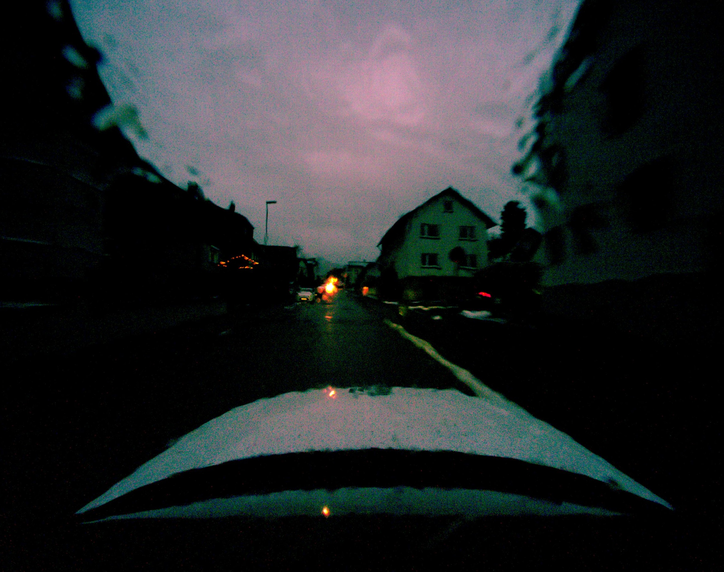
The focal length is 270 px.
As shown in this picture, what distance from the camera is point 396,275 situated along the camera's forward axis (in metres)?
31.1

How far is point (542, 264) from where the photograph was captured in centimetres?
1169

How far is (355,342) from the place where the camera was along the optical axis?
25.6ft

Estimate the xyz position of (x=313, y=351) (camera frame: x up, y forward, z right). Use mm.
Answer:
(-1677, 6865, -1357)

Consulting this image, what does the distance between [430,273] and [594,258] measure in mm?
19518

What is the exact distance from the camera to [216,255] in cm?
2424

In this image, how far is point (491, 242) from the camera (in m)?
27.8

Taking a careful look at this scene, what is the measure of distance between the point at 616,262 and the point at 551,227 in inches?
182

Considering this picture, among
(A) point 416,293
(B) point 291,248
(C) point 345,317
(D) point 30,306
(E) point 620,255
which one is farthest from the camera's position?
(B) point 291,248

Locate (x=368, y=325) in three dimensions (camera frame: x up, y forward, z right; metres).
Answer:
(-1.68, 11.15, 0.04)

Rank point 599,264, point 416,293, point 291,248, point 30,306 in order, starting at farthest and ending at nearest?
1. point 291,248
2. point 416,293
3. point 599,264
4. point 30,306

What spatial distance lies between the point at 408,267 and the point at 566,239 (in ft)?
57.6

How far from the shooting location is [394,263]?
31762 mm

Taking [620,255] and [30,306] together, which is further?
[620,255]

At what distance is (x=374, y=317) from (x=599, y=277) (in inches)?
368

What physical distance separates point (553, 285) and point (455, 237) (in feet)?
58.9

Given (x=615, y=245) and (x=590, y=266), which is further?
(x=590, y=266)

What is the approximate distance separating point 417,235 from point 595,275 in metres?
20.1

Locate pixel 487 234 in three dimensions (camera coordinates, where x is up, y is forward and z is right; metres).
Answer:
(5.15, 28.12, 12.47)

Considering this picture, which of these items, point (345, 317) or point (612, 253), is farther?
point (345, 317)

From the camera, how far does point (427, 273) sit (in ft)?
88.0

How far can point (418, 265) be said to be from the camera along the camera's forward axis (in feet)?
87.7

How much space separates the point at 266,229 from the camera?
2083 cm
